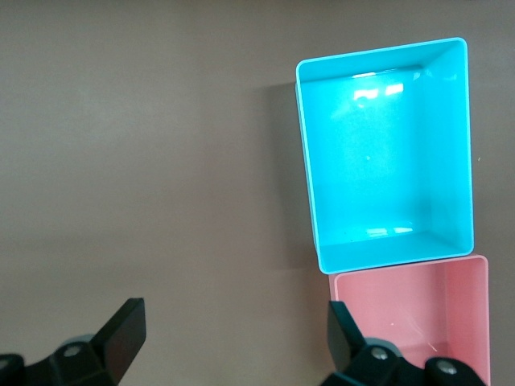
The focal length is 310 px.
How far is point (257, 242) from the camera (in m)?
0.58
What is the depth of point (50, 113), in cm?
54.6
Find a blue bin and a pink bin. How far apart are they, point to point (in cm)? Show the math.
Blue bin: pixel (383, 112), depth ≈ 54.3 cm
Pink bin: pixel (428, 307), depth ≈ 59.7 cm
Gap across the image ≈ 37.8 cm
Depth gap = 59.7 − 54.3 = 5.4 cm
Total distance = √(gap across the image² + depth gap²) = √(37.8² + 5.4²) = 38.2 cm
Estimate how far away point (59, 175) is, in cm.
56.4
